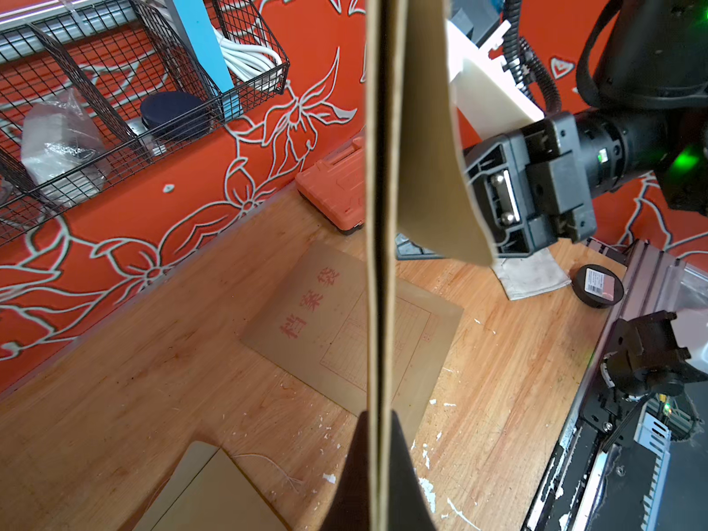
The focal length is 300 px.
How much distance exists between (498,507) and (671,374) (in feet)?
0.896

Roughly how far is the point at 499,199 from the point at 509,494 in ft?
1.390

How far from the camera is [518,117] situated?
165 millimetres

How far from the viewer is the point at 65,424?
19.93 inches

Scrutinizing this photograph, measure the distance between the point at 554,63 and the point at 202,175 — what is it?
707mm

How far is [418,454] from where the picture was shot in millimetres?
436

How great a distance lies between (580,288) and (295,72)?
2.337 ft

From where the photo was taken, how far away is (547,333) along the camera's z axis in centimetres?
50.8

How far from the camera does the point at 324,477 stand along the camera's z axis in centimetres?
43.4

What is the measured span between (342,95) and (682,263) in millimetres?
841

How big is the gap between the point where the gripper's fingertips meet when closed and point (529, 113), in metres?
0.173

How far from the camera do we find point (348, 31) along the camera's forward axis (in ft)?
2.246

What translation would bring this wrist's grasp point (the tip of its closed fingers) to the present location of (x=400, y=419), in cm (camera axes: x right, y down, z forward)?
(6.6, 17.3, 36.3)

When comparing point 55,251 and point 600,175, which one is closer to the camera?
point 600,175

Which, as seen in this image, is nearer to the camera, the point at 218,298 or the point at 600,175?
the point at 600,175

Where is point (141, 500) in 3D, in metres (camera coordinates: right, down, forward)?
(-0.288, 0.301, 0.444)

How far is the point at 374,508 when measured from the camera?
0.203 ft

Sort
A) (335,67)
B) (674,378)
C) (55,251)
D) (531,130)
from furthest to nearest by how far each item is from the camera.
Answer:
(335,67) → (55,251) → (674,378) → (531,130)

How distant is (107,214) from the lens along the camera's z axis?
53.8 cm

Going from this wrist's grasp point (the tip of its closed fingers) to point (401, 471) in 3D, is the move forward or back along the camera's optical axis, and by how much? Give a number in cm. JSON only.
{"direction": "back", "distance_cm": 2.6}

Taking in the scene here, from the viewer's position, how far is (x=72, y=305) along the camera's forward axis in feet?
1.879

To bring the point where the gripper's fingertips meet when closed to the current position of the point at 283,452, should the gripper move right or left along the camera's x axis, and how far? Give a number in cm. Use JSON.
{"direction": "left", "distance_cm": 10.9}

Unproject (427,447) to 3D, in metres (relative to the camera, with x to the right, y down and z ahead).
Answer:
(0.110, 0.250, 0.439)

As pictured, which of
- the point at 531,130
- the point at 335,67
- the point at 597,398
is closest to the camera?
the point at 531,130

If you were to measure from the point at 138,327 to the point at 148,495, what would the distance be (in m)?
0.261

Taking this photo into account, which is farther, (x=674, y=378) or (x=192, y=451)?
(x=192, y=451)

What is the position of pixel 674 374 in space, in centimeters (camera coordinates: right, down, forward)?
(40.0, 12.8, 34.1)
